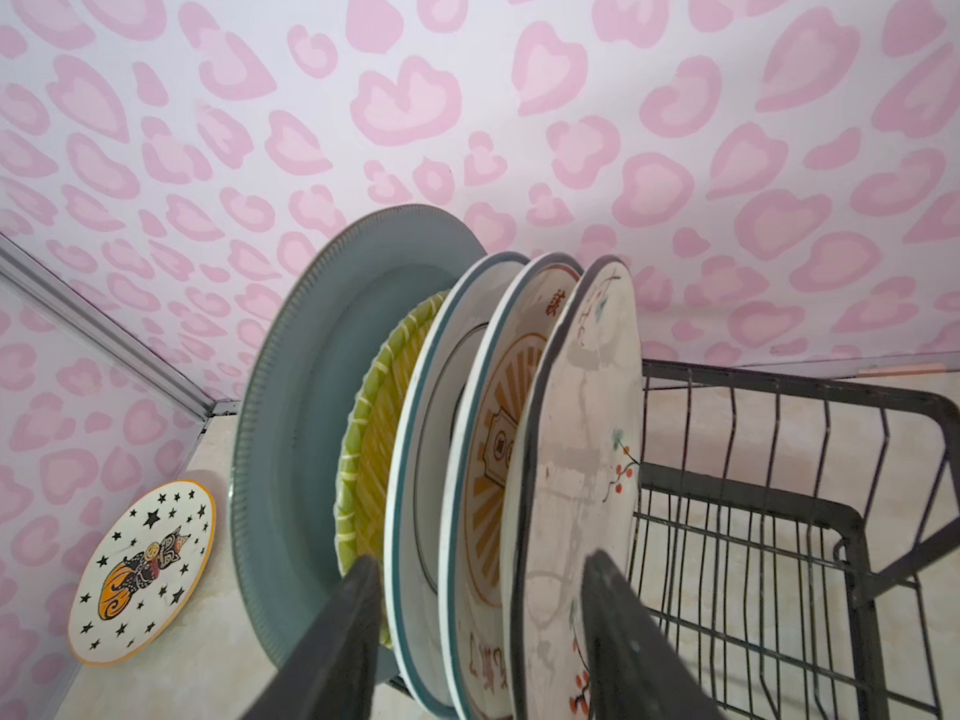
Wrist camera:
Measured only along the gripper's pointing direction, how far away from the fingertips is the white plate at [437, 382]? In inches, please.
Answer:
2.7 inches
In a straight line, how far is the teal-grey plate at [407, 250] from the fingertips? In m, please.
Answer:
0.153 meters
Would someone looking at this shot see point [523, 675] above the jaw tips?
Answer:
no
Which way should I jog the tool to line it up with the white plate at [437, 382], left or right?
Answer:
left
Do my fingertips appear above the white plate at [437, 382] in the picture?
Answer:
no
